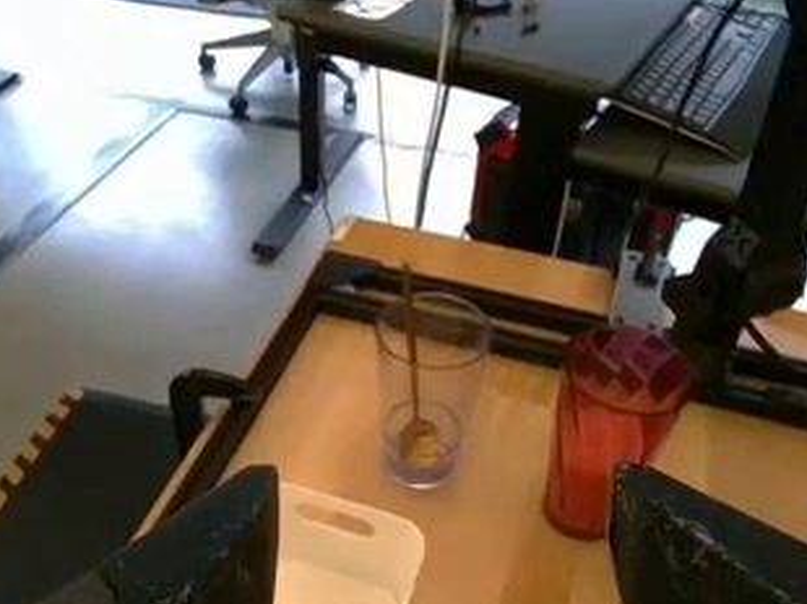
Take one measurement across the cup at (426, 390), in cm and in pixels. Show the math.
True span ≈ 7.3 cm
Opposite edges: (381, 390), (477, 390)
Span in the image = 477 - 381 = 96 px
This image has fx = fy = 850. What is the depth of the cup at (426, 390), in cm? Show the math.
Depth = focal length * true span / span in the image = 850 * 7.3 / 96 = 64.6 cm
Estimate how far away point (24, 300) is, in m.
2.161
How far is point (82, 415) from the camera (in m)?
1.855
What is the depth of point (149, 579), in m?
0.073
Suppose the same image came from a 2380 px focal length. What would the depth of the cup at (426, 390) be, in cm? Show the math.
Depth = focal length * true span / span in the image = 2380 * 7.3 / 96 = 181.0 cm
